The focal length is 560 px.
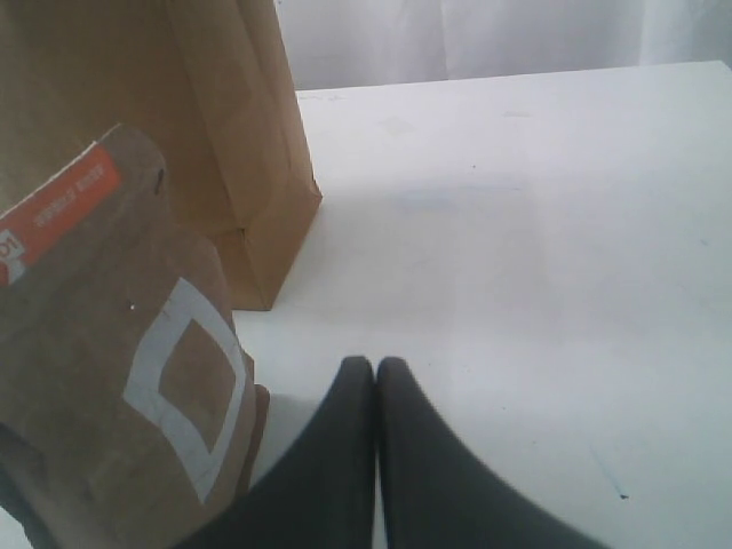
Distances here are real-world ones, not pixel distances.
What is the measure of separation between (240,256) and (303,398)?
102 mm

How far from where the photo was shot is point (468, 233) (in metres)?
0.43

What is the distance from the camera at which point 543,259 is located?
0.40 metres

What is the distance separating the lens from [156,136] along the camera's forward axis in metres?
0.31

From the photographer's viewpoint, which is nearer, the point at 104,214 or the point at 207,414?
the point at 104,214

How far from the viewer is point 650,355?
0.32 m

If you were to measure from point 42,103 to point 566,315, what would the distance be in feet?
1.02

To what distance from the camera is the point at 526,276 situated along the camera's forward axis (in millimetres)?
383

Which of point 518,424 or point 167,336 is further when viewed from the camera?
point 518,424

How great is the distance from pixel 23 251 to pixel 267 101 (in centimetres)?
24.1

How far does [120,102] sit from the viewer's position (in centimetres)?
29.1

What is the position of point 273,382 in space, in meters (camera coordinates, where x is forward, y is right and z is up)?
(0.330, -0.053, -0.078)

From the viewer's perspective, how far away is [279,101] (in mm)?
399

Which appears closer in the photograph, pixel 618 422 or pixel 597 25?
pixel 618 422

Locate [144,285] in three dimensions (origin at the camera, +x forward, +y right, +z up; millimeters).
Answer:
(211, -82, -13)

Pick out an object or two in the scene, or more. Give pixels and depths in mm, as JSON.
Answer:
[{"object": "pouch", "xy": [114, 343], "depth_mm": 192}]

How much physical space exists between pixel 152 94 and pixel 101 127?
0.03 m

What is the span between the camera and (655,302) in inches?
13.75
